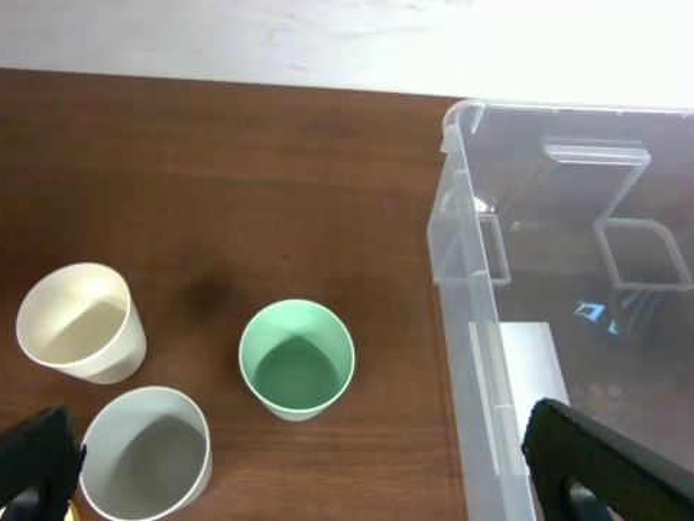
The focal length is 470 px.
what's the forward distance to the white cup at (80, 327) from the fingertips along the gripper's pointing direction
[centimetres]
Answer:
Roughly 23.1 centimetres.
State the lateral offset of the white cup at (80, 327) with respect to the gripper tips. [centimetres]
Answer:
Left 17.5 centimetres.
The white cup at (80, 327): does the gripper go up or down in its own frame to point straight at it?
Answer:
Down.
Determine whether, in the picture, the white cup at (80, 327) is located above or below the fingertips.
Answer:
Above.
